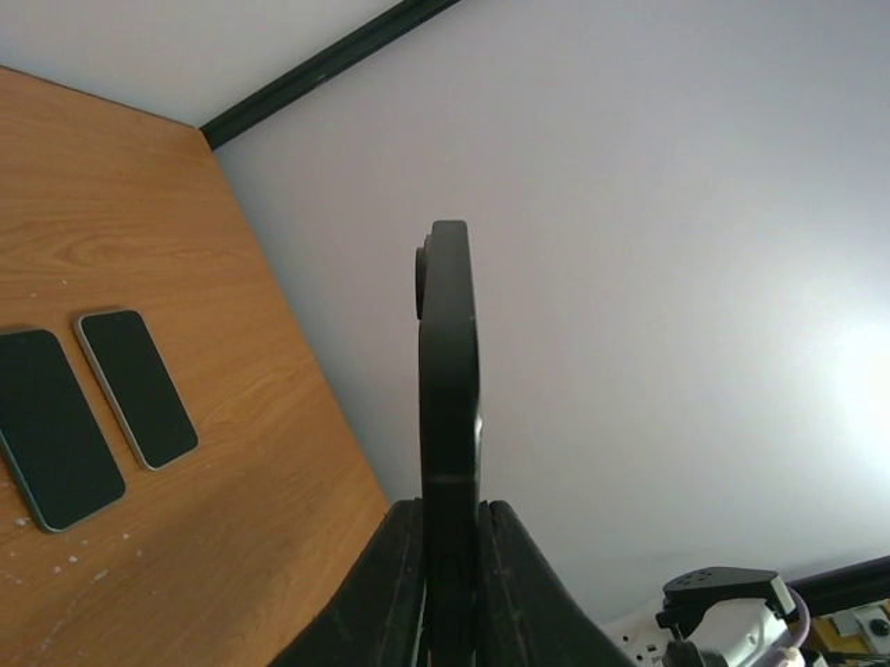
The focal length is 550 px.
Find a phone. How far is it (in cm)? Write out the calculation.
Pixel: (121, 353)
Edges: (103, 313), (172, 460)
Span in the image = sqrt((172 - 103)^2 + (460 - 313)^2) = 162 px
True span: about 14.5 cm
Depth = focal length * true span / span in the image = 550 * 14.5 / 162 = 49.2 cm
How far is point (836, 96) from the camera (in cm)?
69.6
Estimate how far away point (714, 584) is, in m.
0.456
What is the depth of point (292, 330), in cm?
79.9
